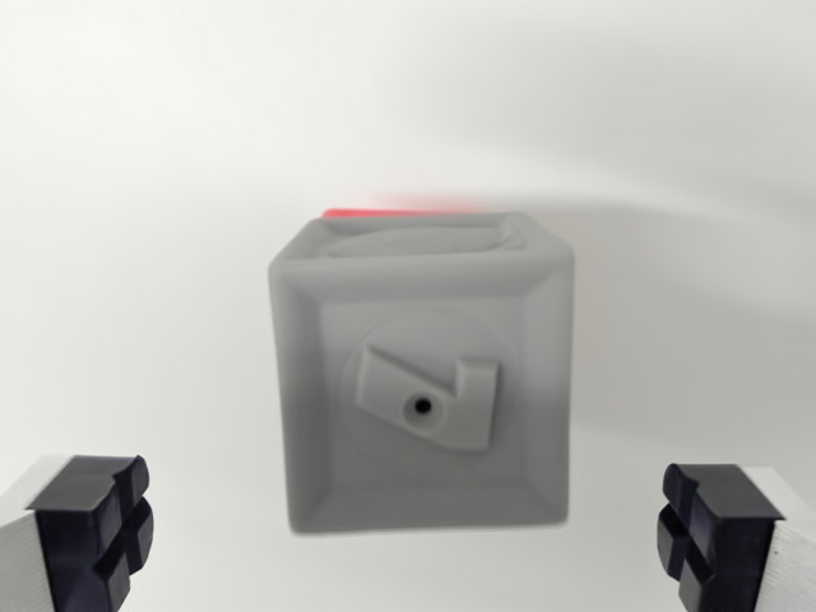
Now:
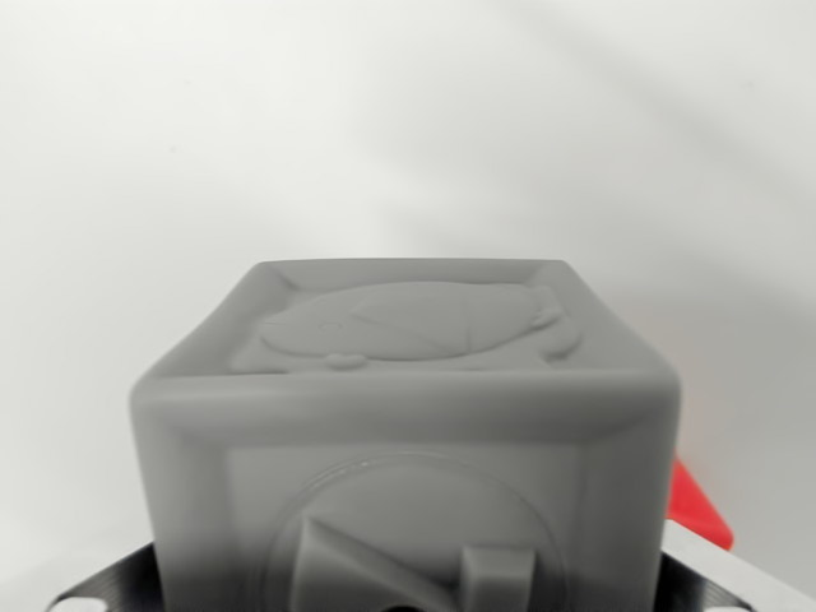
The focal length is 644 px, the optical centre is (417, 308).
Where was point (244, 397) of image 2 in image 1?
moved
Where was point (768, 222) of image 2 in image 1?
out of view
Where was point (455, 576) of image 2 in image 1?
moved
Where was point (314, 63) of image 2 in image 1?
out of view
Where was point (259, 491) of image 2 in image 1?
moved
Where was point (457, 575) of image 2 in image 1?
moved
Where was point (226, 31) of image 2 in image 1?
out of view
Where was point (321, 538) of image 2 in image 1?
moved
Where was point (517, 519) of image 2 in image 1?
moved
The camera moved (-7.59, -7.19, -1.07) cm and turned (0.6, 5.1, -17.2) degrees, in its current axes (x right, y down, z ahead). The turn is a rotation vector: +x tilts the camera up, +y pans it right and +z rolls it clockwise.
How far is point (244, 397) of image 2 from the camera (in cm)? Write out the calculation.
Same point in image 1: it moved, so can't triangulate
Depth by eye ≈ 7.4 cm
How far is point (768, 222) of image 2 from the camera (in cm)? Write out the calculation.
Same point in image 1: out of view, so can't triangulate
Depth by eye ≈ 20.9 cm
